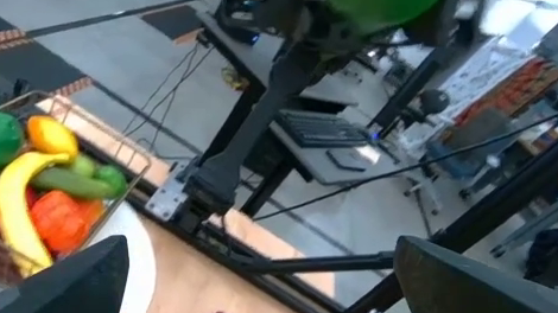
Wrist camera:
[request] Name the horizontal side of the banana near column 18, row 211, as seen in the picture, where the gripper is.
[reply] right
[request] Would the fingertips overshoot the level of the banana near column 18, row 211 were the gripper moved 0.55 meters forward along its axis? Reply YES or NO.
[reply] YES
